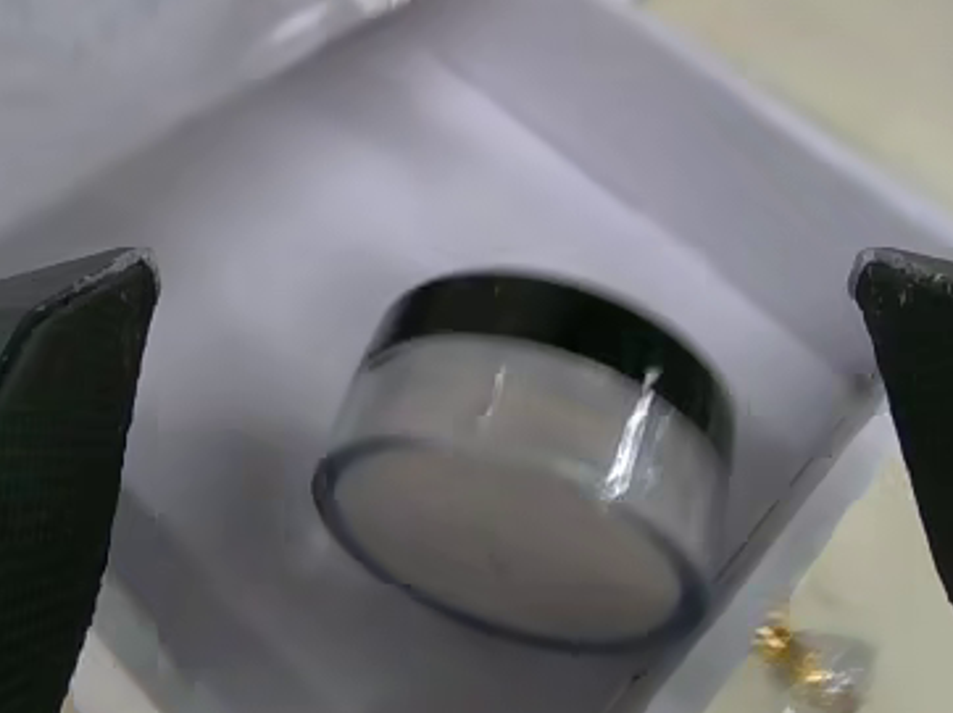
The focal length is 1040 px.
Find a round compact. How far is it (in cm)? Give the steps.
Pixel: (525, 467)
Endpoints: (345, 400), (719, 517)
Size in pixels = sqrt((719 - 345)^2 + (517 - 400)^2) = 392 px
Actual size ≈ 5.2 cm
Depth = focal length * actual size / size in pixels = 1040 * 5.2 / 392 = 13.8 cm
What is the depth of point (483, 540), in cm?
14.1
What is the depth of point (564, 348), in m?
0.131
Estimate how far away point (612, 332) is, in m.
0.133
